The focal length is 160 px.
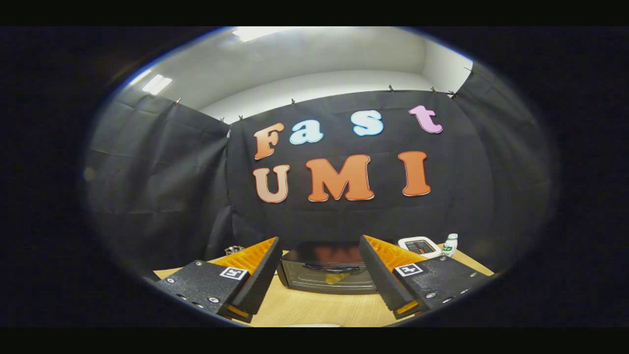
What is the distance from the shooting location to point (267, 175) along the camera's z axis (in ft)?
3.493

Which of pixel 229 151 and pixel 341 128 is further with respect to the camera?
pixel 229 151

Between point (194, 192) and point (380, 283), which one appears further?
point (194, 192)

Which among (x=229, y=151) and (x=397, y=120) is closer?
(x=397, y=120)

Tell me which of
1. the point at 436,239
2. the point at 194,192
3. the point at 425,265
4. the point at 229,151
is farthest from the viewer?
the point at 229,151

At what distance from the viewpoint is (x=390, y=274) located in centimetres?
7.3

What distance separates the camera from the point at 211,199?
3.358 ft

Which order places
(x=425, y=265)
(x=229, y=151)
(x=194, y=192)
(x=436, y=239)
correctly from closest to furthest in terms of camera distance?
(x=425, y=265), (x=436, y=239), (x=194, y=192), (x=229, y=151)

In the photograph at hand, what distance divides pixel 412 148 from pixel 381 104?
36.3cm

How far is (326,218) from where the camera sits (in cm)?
91.4

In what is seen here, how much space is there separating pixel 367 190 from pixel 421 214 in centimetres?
35.1

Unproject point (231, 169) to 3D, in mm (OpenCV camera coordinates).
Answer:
(-709, -128, 1178)

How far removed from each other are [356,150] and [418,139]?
385 mm

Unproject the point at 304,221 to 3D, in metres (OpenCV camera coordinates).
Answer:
(-0.086, 0.270, 0.959)

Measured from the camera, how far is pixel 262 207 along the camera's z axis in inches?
42.10

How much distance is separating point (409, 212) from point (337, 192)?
428 millimetres

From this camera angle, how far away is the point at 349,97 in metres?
0.902

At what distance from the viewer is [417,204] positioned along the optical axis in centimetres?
74.7

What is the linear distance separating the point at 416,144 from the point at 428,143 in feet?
0.261

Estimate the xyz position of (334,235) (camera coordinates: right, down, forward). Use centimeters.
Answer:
(9.3, 34.9, 89.2)

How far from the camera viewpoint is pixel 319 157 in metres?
0.944

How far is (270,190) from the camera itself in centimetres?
105.1

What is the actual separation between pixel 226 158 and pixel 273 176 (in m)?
0.545
